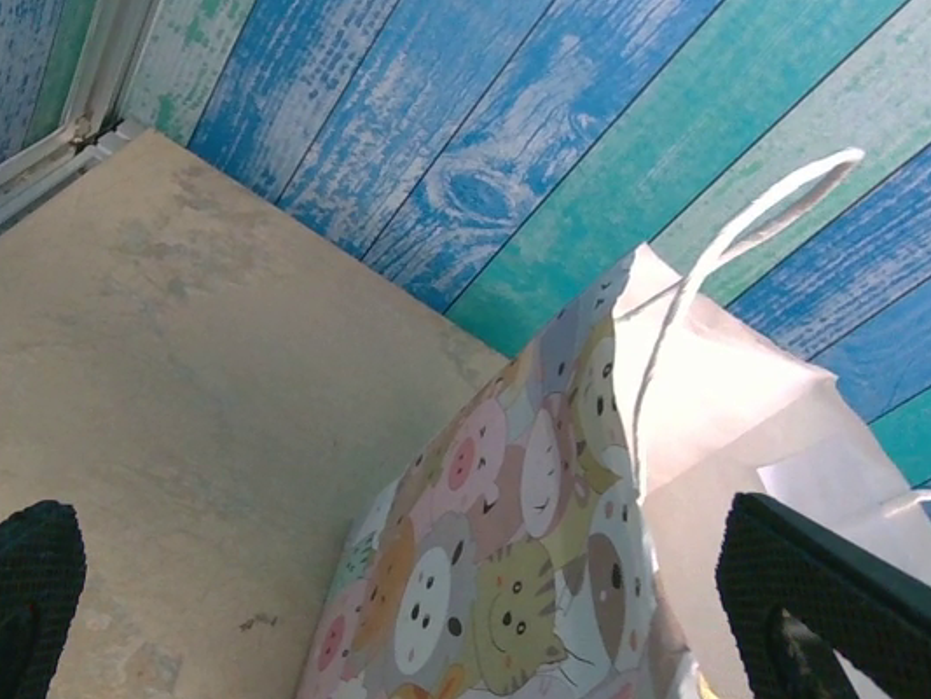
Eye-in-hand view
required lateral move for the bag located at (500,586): right
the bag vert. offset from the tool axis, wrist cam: down: 4.7 inches
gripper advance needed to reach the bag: 3.6 inches
